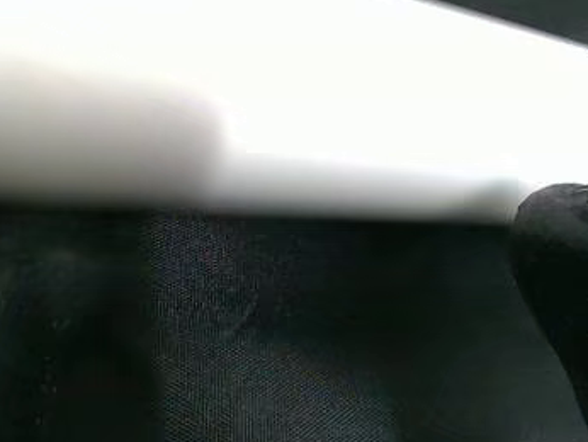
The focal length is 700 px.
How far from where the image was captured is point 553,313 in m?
0.09

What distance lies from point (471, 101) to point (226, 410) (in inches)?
2.23

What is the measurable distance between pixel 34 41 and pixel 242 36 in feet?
0.08

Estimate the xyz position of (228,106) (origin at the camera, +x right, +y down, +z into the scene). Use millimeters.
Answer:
(-8, -13, 79)

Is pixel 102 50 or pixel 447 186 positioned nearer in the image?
pixel 102 50

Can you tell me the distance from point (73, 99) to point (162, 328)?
0.04 meters

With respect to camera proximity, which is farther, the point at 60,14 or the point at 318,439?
the point at 318,439

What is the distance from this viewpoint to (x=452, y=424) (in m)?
0.12

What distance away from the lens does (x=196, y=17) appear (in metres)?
0.08

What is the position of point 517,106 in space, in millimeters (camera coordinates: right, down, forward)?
(33, -17, 105)

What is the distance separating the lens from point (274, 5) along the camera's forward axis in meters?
0.08

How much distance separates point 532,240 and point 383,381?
3.7 cm

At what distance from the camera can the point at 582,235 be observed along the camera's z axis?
0.273 feet

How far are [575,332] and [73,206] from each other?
62 mm

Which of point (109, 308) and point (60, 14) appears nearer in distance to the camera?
point (60, 14)

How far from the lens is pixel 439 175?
0.322 feet

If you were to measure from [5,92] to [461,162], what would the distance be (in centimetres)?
6.1

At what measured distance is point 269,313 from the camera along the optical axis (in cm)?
10.8

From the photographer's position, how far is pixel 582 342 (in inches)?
3.30

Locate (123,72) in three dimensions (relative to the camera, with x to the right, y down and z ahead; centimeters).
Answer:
(-1.8, -1.6, 7.2)

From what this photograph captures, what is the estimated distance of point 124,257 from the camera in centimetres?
9.9
